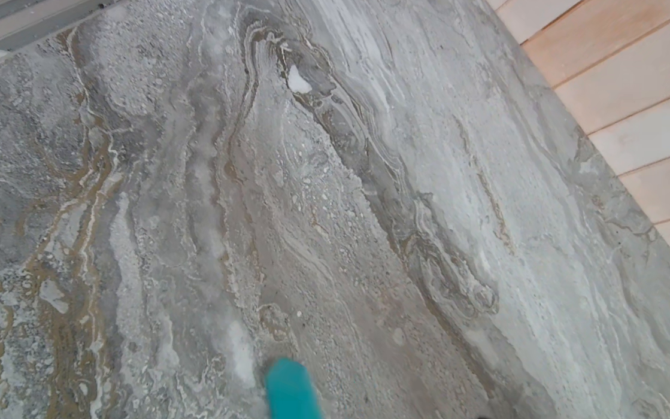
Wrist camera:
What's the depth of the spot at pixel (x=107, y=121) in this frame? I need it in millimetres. 206 millimetres
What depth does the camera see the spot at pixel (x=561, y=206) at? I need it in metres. 0.452 metres
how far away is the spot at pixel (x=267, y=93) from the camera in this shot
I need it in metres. 0.277 metres
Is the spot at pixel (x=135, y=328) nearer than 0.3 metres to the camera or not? Yes
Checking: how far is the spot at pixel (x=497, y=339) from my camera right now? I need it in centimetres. 33.7 centimetres
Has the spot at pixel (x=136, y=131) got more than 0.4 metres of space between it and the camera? No
